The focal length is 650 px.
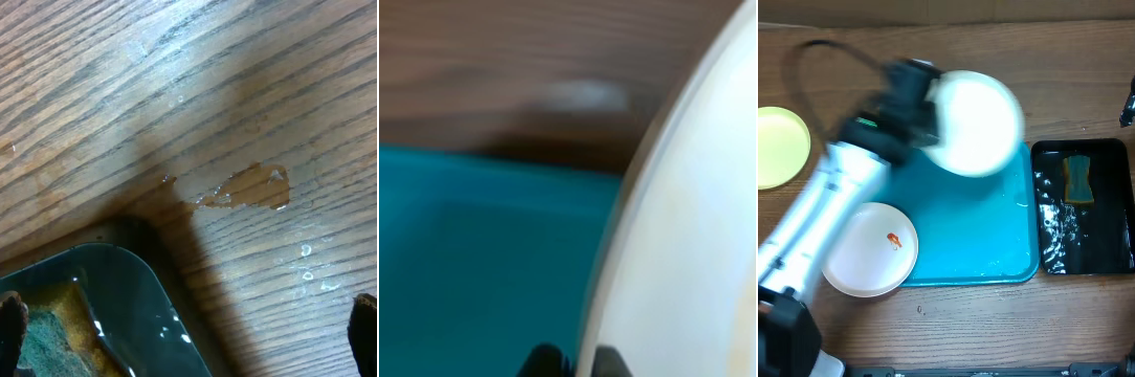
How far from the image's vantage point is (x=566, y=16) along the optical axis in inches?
11.12

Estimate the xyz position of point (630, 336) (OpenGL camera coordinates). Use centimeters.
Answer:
(1.0, -2.2, -9.9)

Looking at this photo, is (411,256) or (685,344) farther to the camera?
(411,256)

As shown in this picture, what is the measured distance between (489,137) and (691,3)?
11.2 centimetres

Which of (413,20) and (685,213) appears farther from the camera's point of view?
(413,20)

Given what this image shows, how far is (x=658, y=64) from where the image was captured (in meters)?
0.286

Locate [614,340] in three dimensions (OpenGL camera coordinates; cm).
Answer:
(0.7, -2.3, -9.8)

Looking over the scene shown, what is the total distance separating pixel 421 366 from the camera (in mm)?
261

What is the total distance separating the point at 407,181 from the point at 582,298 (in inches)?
3.40

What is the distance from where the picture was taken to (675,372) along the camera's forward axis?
0.105m

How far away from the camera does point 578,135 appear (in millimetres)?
279

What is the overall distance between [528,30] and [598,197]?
0.079m

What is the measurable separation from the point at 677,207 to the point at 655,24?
0.206m

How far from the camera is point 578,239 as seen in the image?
0.273m

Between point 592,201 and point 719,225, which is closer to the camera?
point 719,225

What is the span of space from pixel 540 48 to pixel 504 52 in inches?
0.62

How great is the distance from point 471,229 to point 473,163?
0.027 meters

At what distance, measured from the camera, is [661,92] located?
286 mm

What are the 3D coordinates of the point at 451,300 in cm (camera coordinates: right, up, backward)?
(-4.7, -4.5, -26.4)

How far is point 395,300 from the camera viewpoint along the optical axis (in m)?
0.261

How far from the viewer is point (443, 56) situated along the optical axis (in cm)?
27.4
